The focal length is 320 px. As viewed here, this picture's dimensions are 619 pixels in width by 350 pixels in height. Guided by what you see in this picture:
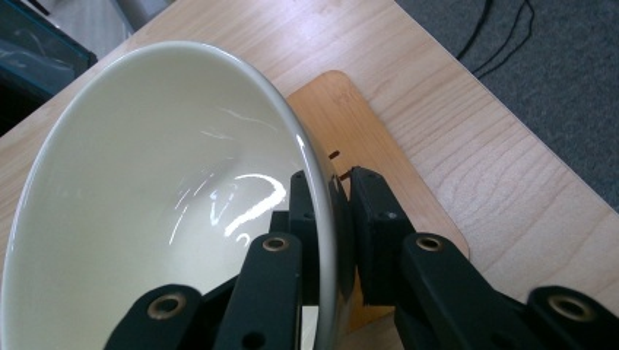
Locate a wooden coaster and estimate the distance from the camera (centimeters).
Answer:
[365, 139], 17.2 centimeters

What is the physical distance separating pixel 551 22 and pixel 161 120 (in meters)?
1.093

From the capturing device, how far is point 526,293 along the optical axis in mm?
121

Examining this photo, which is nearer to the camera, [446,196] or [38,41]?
[446,196]

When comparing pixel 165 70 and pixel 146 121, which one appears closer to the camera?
pixel 165 70

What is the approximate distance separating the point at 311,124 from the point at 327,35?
74mm

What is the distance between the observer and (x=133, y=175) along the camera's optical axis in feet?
0.577

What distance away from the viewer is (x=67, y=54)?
5.180 ft

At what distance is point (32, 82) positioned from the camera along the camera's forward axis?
1.244 m

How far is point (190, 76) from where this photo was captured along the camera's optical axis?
13.8 cm

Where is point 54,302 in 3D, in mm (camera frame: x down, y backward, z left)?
(58, -143, 116)

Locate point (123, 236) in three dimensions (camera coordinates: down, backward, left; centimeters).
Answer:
(3.5, -17.5, 10.3)

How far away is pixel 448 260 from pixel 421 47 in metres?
0.158

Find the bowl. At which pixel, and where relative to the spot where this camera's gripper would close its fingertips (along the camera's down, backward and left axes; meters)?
(148, 204), offset (0.011, -0.069, 0.101)

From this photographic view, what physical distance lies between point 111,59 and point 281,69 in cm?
23.3

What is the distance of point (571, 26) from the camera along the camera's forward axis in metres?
0.838

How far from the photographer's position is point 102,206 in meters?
0.172

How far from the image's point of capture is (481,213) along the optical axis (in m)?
0.138

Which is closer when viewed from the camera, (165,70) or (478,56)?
(165,70)
